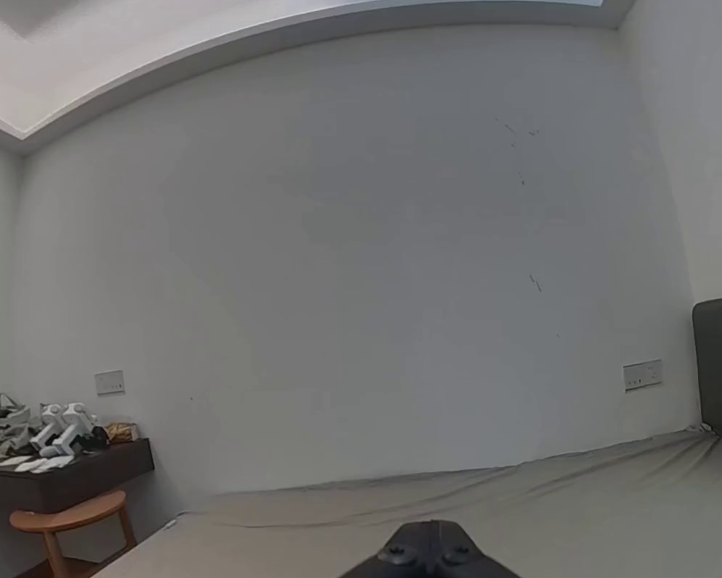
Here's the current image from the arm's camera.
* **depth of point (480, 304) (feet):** 5
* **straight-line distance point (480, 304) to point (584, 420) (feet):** 2
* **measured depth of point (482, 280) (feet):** 5
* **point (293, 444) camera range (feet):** 5
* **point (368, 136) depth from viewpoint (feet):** 5
